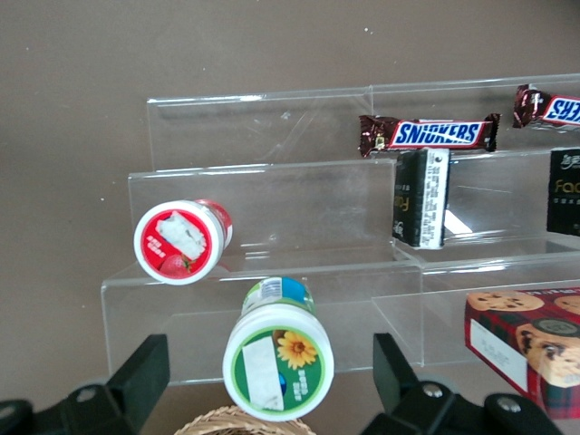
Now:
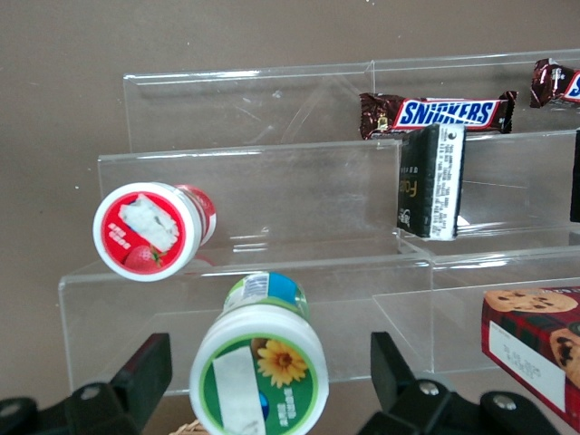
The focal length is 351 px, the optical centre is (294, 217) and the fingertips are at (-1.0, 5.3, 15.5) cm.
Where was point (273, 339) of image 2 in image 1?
[290, 330]
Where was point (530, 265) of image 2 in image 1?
[509, 271]
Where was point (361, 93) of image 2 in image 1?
[360, 115]
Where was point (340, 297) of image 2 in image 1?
[342, 299]
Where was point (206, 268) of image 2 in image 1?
[224, 273]
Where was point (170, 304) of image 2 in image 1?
[195, 305]
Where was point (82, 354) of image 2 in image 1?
[121, 348]
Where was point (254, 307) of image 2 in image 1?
[272, 306]
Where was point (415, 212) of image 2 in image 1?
[407, 224]
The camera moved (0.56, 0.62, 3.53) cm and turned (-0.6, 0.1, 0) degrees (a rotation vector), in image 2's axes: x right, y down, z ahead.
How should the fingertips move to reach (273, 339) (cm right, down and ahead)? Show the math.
In image 1: (290, 330)
Lens distortion: small, but the parallax is too slight for a reliable depth
Depth ~ 13.2 cm
Right of the camera = (x - centre x) * depth / focal length = (273 - 294) * 13.2 / 351 = -0.8 cm
Down from the camera = (y - centre y) * depth / focal length = (339 - 217) * 13.2 / 351 = 4.6 cm
Offset = (right, down, depth) - fingertips = (-0.8, 4.6, 13.2) - (-1.0, 5.3, 15.5) = (0.2, -0.7, -2.3) cm
Between the fingers? maybe
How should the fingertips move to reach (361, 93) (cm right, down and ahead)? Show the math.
In image 1: (360, 115)
Lens distortion: small
Without the rotation = (360, 115) rotated by (0.6, -0.1, 0) degrees = (360, 111)
Shift in y = 111 - 93 = 18 px
Pixels from centre = 111 - 217 = -106 px
Depth = (focal length * move down - pixels from centre * move ahead) / shift = (351 * 0.62 - (-106) * 3.53) / 18 = (217.62 - (-374.18)) / 18 = 591.8 / 18 = 32.9 cm
Right of the camera = (x - centre x) * depth / focal length = (361 - 294) * 32.9 / 351 = 6.3 cm
Down from the camera = (y - centre y) * depth / focal length = (93 - 217) * 32.9 / 351 = -11.6 cm
Offset = (right, down, depth) - fingertips = (6.3, -11.6, 32.9) - (-1.0, 5.3, 15.5) = (7.3, -16.9, 17.4) cm
Between the fingers? no
